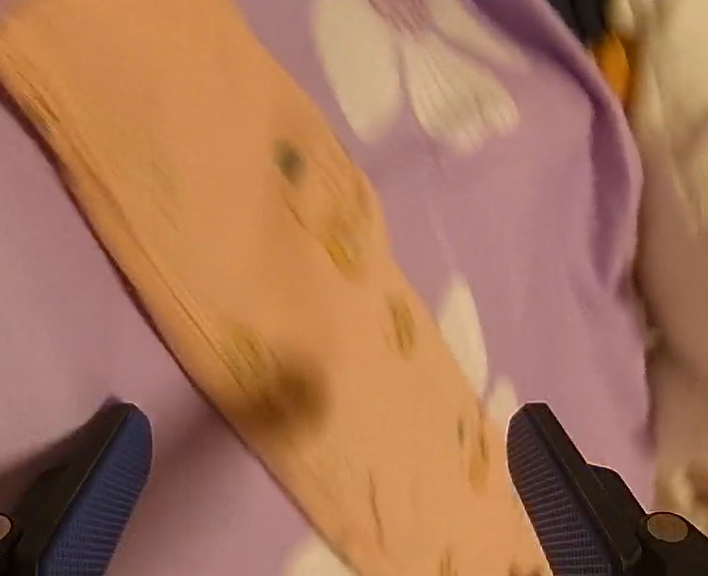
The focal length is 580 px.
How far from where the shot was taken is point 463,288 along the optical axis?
238 mm

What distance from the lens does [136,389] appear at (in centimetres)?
10.2

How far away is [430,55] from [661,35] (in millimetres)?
354

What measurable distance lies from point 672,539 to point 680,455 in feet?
2.037

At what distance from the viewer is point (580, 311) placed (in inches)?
16.93

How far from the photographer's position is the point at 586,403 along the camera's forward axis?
43.4 centimetres

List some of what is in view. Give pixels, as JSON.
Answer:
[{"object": "sleeve", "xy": [189, 178]}]

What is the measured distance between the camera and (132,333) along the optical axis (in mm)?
103

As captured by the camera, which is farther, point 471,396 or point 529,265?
point 529,265

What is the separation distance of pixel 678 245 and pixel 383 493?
0.455m

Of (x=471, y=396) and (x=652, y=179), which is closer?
(x=471, y=396)

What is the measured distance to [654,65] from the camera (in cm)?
45.0

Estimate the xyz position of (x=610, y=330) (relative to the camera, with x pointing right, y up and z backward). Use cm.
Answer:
(23.1, -4.0, -48.5)

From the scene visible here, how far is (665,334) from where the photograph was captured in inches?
22.00

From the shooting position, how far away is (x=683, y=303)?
516 millimetres

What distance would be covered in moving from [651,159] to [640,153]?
1.2 centimetres

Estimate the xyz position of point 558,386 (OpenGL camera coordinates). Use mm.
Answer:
(134, -65, -361)
